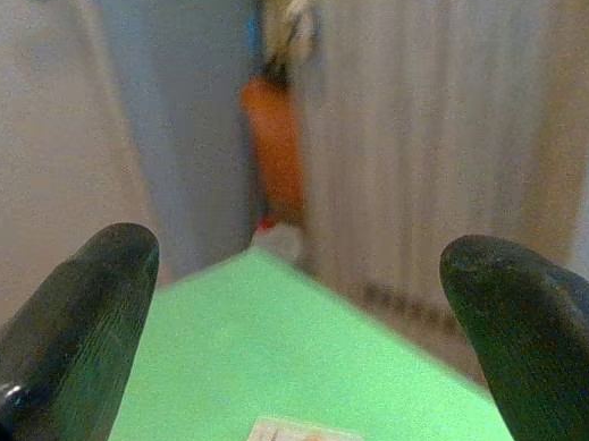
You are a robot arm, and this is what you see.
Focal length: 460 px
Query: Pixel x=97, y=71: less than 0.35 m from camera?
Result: No
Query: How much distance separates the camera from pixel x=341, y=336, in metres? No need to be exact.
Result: 0.43 m
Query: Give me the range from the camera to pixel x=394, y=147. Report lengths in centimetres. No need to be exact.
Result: 81 cm
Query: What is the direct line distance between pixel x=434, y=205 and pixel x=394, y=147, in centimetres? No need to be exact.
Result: 12 cm
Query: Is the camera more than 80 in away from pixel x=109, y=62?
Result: No
